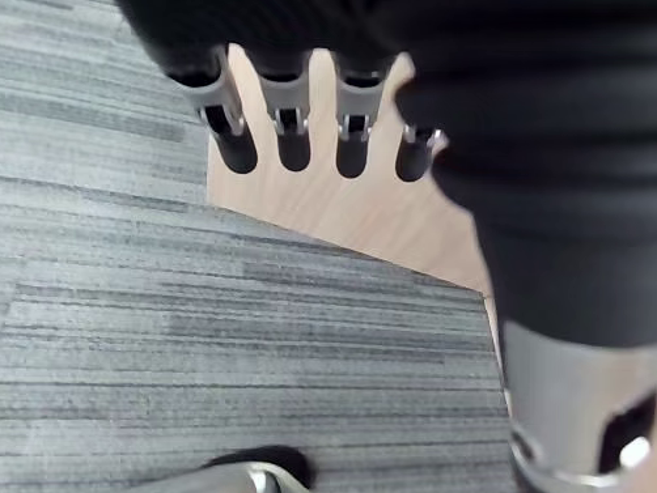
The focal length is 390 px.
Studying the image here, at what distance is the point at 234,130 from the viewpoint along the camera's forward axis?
12.3 centimetres

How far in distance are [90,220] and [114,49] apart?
29.9 centimetres

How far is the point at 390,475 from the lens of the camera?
43.6cm

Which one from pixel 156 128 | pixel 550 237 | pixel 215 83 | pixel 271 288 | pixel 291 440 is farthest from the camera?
pixel 156 128

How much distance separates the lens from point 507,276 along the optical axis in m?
0.051

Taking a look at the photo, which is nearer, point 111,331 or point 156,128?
point 111,331

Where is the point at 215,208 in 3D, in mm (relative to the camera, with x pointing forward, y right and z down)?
(523, -147, -50)

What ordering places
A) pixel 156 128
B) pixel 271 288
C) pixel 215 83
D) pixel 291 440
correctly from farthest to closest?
pixel 156 128 > pixel 271 288 > pixel 291 440 > pixel 215 83

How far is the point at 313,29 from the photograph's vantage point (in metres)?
0.059

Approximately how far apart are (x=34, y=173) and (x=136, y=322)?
225mm

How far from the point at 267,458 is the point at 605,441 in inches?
16.19

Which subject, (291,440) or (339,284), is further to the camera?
(339,284)

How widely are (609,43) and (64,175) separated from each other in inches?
22.66

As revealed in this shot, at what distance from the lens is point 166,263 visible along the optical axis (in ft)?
1.557

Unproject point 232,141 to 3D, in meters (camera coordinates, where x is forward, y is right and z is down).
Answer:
(0.129, -0.031, -0.034)

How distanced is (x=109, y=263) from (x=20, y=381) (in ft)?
0.442

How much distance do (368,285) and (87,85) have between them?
476 millimetres

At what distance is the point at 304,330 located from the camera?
1.577ft

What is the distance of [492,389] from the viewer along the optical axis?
0.515m

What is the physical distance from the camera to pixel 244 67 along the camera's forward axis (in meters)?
0.286

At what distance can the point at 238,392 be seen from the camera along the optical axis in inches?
17.00

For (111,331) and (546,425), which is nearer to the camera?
(546,425)

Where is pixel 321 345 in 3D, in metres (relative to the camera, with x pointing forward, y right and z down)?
(0.478, -0.008, 0.119)
